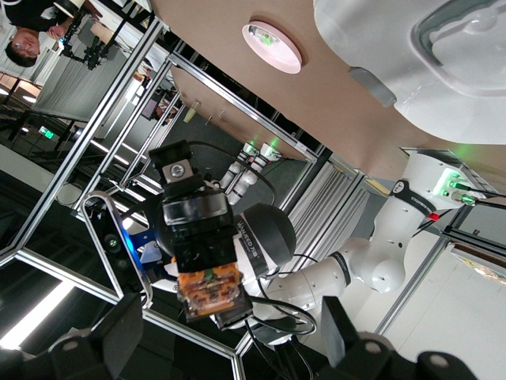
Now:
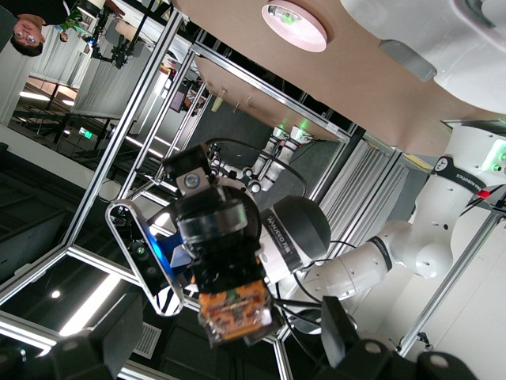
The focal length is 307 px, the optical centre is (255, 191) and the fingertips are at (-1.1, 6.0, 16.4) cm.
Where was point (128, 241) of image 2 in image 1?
[100, 233]
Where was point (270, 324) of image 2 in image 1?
[244, 304]
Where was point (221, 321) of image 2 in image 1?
[198, 298]
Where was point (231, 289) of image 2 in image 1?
[209, 269]
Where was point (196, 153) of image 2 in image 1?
[181, 147]
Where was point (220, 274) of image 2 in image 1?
[200, 254]
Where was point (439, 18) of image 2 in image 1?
[400, 53]
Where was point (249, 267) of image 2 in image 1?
[227, 249]
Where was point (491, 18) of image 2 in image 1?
[440, 58]
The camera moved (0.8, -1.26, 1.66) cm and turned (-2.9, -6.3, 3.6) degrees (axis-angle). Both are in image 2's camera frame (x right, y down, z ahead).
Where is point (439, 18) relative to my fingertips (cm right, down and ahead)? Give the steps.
Same point in image 1: (400, 53)
Lens distortion: small
With the camera's turn undone = (400, 53) rotated by (2.9, 6.3, -3.6) degrees = (438, 14)
Disparity in y = 14 - 18 = -4 px, too small to triangulate
Depth by eye ≈ 23.8 cm
Right of the camera ≈ 14.5 cm
Down from the camera ≈ -13.6 cm
Offset = (right, down, depth) - fingertips = (14.5, -13.6, 23.8) - (-1.1, 6.0, 16.4) = (15.6, -19.6, 7.4) cm
Is that point where the fingertips would close? no
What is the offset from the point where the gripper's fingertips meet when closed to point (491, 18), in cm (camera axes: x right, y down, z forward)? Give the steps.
Same point in image 1: (440, 58)
Lens distortion: small
With the camera's turn undone = (440, 58) rotated by (2.9, 6.3, -3.6) degrees = (485, 14)
Disparity in x = 485 - 491 = -6 px, too small to triangulate
Depth by eye ≈ 21.2 cm
Right of the camera = (x - centre x) × depth / focal length = (491 - 255) × 21.2 / 307 = 16.3 cm
Down from the camera = (y - centre y) × depth / focal length = (18 - 191) × 21.2 / 307 = -11.9 cm
Offset = (right, down, depth) - fingertips = (16.3, -11.9, 21.2) - (-1.1, 6.0, 16.4) = (17.4, -17.9, 4.8) cm
Is that point where the fingertips would close? no
